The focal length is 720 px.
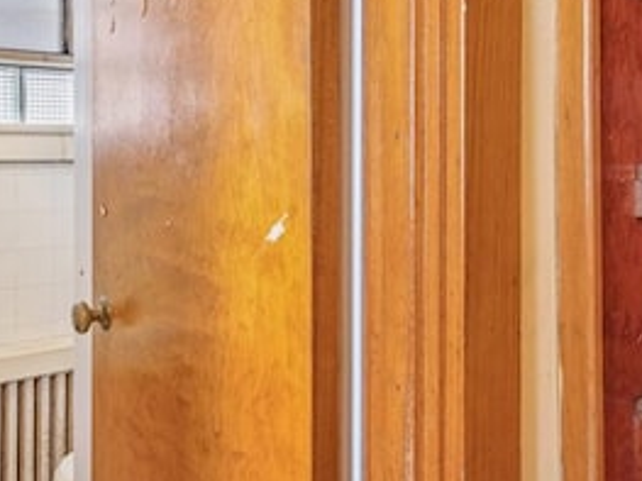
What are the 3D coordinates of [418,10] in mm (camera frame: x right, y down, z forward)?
(85, -205, 633)

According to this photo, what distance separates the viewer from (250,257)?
30.4 inches

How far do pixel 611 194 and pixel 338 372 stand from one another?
1.00 feet

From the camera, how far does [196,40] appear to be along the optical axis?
83 cm

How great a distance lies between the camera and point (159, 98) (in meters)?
0.92

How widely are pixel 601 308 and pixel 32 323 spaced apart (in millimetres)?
1777

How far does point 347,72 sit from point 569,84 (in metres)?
0.20

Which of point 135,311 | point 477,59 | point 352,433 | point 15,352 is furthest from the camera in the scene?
point 15,352

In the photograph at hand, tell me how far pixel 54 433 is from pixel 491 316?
1737mm

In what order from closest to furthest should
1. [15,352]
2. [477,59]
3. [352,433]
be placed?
[477,59]
[352,433]
[15,352]

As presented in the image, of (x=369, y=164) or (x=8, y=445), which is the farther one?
(x=8, y=445)

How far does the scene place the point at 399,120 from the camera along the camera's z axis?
66cm

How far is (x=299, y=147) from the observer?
69 cm

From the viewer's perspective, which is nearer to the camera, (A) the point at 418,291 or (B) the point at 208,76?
(A) the point at 418,291

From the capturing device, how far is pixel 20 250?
2045 mm

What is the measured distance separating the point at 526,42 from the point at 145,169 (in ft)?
1.75

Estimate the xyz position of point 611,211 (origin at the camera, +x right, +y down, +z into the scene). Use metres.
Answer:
(0.26, -0.03, 0.69)

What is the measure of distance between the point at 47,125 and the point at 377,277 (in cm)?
166

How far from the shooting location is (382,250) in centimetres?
69

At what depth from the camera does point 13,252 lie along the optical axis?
2.03m

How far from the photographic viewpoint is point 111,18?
1.06m

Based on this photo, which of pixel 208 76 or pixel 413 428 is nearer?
pixel 413 428

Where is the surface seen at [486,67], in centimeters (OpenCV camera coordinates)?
(14, -16, 64)
